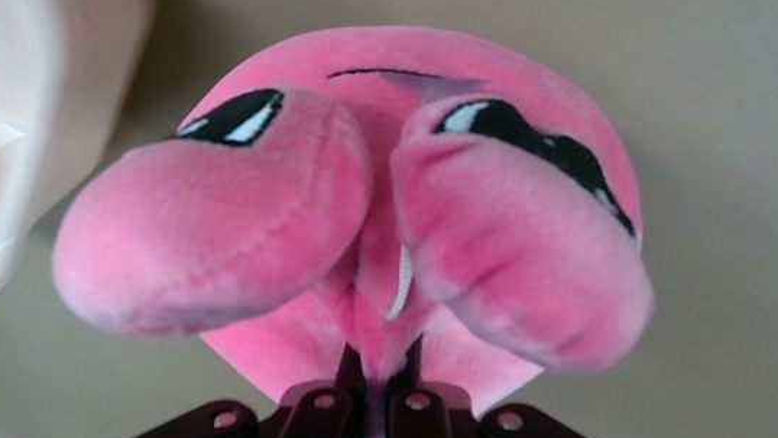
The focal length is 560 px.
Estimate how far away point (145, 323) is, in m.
0.097
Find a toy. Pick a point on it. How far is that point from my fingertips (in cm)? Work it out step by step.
Where the fingertips would meet: pixel (389, 362), depth ~ 16.4 cm
Toy: pixel (375, 188), depth ~ 13.2 cm
Ahead = object depth - fingertip depth = 13.2 - 16.4 = -3.2 cm
Right of the fingertips ~ -0.1 cm
Down from the fingertips ~ -5.3 cm
Total distance = sqrt(ahead**2 + right**2 + down**2) = sqrt((-3.2)**2 + (-0.1)**2 + (-5.3)**2) = 6.2 cm
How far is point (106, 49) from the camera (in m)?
0.311
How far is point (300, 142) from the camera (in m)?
0.114
